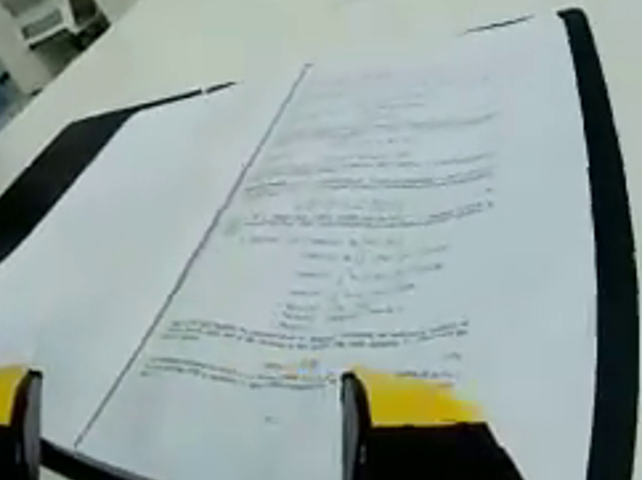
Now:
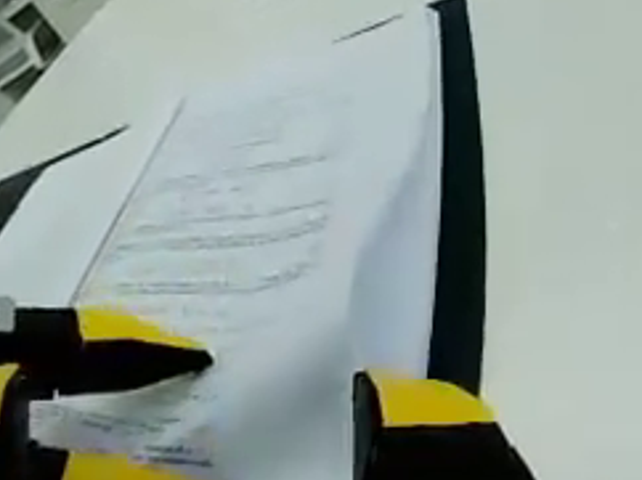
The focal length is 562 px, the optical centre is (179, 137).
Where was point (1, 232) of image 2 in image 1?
[83, 170]
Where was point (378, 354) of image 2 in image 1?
[558, 285]
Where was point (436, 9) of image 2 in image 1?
[562, 17]
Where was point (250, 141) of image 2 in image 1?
[390, 107]
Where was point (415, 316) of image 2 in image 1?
[585, 257]
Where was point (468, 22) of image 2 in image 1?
[590, 32]
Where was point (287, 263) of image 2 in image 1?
[455, 211]
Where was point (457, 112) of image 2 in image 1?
[589, 105]
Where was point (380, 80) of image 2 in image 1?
[517, 69]
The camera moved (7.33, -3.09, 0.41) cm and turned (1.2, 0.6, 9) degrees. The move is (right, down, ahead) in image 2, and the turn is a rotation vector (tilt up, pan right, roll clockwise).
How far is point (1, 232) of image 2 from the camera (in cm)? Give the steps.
In image 1: (83, 170)
Lens distortion: too large to triangulate
Estimated depth ~ 45.9 cm
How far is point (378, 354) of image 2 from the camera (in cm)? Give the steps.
In image 1: (558, 285)
Lens distortion: too large to triangulate
Estimated depth ~ 14.8 cm
